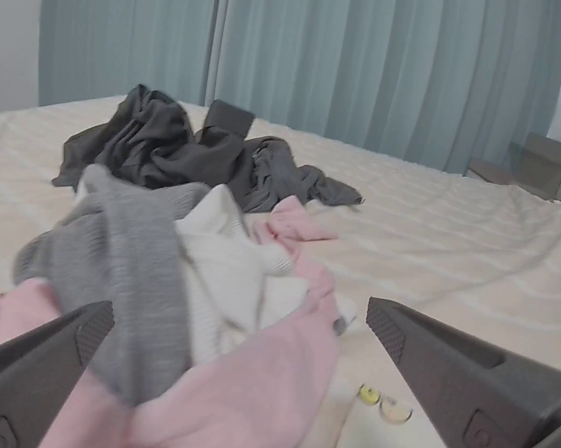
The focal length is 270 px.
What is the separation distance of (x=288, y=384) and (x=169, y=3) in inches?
65.02

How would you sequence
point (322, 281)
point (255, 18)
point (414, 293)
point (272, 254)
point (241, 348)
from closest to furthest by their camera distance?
point (241, 348) → point (272, 254) → point (322, 281) → point (414, 293) → point (255, 18)

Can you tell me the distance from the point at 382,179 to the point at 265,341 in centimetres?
61.3

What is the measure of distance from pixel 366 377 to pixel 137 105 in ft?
1.24

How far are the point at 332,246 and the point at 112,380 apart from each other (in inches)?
11.83

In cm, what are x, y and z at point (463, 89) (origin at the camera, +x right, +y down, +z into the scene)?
(86.0, -56.3, 104.3)

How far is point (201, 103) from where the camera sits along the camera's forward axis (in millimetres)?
1297

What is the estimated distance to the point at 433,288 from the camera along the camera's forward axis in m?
0.32

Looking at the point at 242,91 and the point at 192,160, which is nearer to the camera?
the point at 192,160

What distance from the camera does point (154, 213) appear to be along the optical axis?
6.31 inches

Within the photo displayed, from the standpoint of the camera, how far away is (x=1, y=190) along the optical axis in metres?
0.26

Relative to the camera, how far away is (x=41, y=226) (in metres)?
0.24

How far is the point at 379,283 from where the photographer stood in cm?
31.4

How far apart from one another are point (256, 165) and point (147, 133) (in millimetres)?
180

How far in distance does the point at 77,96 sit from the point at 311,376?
7.113ft

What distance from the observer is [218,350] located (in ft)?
0.44

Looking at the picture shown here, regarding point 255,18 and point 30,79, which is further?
point 30,79

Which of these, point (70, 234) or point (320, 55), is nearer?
point (70, 234)

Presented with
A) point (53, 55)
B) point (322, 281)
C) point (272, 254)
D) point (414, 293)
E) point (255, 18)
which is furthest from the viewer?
point (53, 55)

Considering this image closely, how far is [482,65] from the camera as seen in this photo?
99.4 cm

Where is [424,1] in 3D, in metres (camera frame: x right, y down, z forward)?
(0.672, -0.915, 0.886)

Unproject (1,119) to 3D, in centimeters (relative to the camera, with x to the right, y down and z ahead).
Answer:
(-74.8, -24.8, 46.8)

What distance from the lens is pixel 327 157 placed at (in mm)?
740
